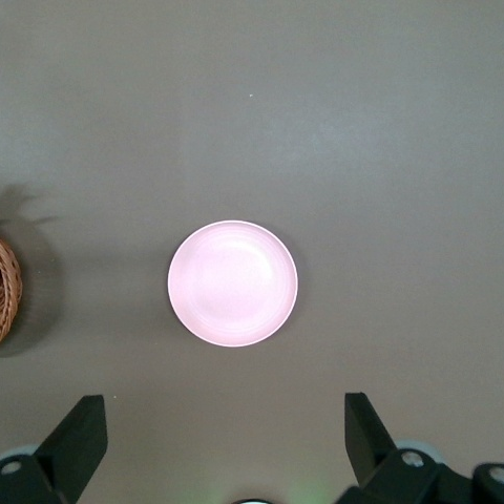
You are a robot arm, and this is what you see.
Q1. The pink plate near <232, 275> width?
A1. The pink plate near <232, 275> is roughly 197 millimetres across.

